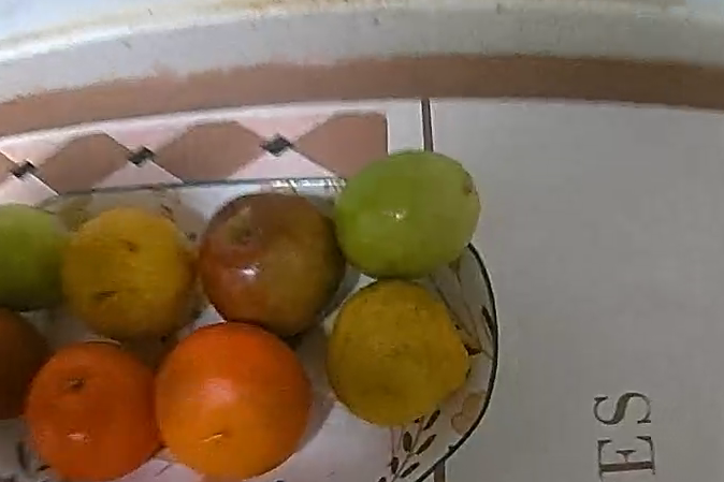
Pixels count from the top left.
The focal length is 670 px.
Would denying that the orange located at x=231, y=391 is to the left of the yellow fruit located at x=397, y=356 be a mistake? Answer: Yes.
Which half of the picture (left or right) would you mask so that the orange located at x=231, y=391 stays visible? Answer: Right.
